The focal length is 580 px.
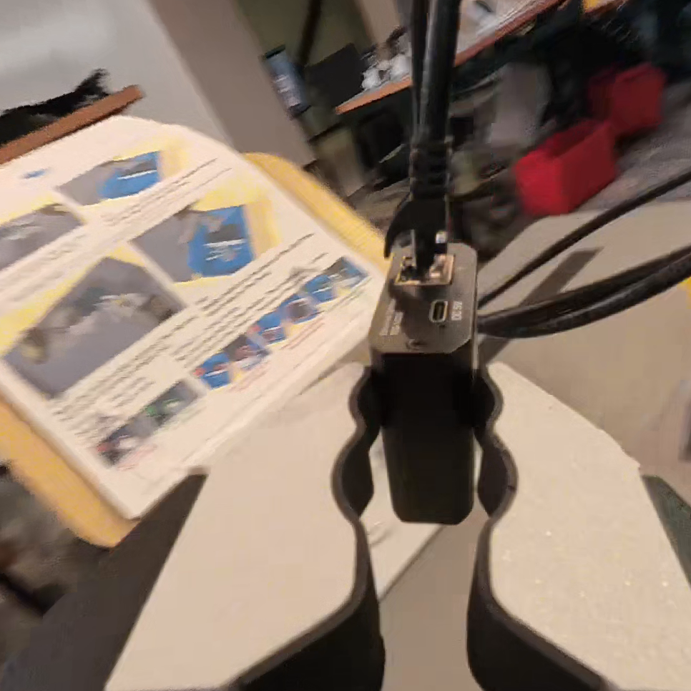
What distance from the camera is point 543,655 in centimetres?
5.9

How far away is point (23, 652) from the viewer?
0.068m

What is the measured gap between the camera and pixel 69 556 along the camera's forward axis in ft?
7.766

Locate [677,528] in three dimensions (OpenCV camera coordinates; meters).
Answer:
(0.048, 0.026, 0.074)

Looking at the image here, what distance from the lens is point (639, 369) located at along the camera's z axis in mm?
530

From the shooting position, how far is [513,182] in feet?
11.887

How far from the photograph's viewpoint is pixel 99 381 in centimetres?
45.5

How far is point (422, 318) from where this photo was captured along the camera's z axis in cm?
11.9

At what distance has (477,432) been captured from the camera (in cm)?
12.4

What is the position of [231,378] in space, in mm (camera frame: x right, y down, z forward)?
(-82, 30, 459)

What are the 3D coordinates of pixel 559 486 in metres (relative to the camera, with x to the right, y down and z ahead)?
(0.034, 0.022, 0.084)

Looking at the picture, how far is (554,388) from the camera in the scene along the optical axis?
0.571 m
